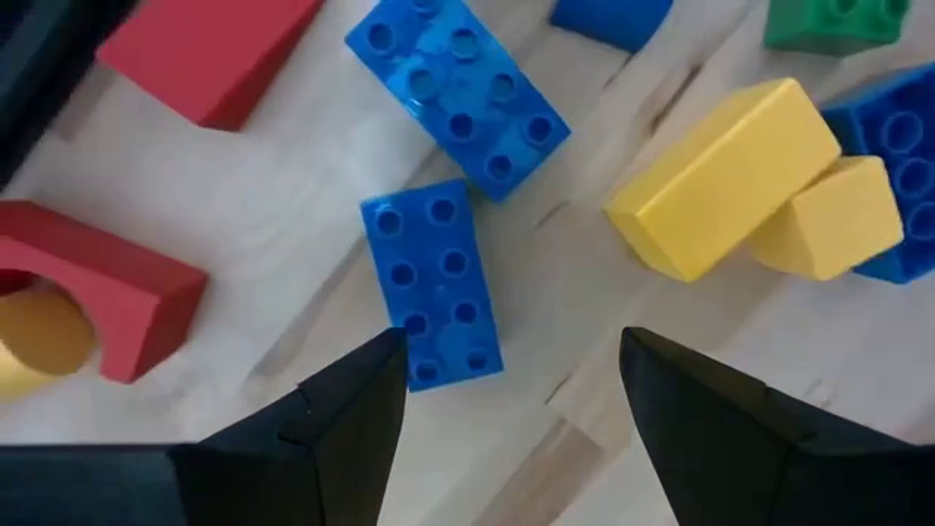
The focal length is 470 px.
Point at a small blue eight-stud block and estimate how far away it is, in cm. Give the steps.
Position in the image: (436, 281)
Endpoints: (411, 189), (457, 382)
Apparent size = √((457 − 411)² + (382 − 189)²) = 198 px
Real size ≈ 6.4 cm
Depth = focal length × real size ÷ apparent size = 470 × 6.4 ÷ 198 = 15.2 cm
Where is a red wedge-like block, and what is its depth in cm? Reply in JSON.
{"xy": [212, 53], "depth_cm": 12.8}
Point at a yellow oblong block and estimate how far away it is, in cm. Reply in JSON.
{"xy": [725, 174], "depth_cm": 13.9}
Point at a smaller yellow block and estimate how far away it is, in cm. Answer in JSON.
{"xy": [846, 216], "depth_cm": 14.5}
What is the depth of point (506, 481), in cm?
18.7
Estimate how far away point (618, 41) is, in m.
0.15
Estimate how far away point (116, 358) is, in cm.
13.3
